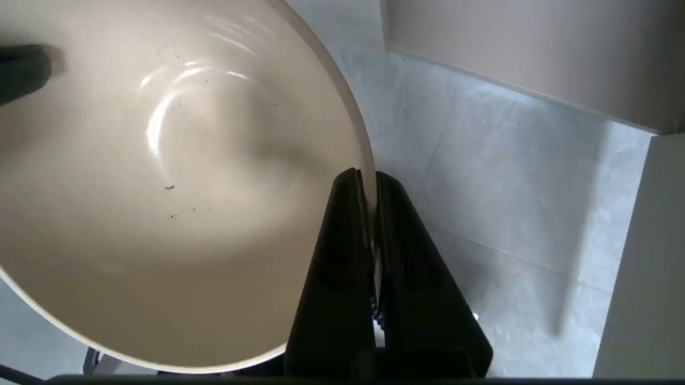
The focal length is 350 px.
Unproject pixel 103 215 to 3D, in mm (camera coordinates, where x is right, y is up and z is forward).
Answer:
(-115, -12, 166)

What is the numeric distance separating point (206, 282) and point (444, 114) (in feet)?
1.734

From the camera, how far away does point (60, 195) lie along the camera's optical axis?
15.7 cm

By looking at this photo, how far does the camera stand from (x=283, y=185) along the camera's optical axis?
6.62 inches

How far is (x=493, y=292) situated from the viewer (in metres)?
0.626

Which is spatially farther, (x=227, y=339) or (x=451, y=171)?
(x=451, y=171)

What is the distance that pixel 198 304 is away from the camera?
0.159 meters

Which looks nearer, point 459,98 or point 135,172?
point 135,172

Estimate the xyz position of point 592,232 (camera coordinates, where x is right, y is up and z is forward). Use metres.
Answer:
(0.417, -0.071, 0.588)

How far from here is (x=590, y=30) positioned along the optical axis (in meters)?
0.452

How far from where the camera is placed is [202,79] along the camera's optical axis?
161mm

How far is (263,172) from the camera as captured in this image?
0.171 m

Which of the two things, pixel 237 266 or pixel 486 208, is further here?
pixel 486 208

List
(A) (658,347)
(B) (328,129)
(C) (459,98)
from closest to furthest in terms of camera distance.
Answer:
(B) (328,129), (A) (658,347), (C) (459,98)

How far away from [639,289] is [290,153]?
1.676 ft

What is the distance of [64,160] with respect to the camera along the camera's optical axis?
15.8cm

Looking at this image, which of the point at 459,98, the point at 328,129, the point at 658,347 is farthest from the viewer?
the point at 459,98

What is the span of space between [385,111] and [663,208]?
40.3cm

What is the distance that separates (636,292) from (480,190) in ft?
0.818

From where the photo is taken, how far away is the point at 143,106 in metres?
0.167

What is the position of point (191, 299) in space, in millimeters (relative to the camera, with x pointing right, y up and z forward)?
(-70, -50, 161)

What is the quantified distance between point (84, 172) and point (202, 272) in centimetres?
7.2

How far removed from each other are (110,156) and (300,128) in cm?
9.5
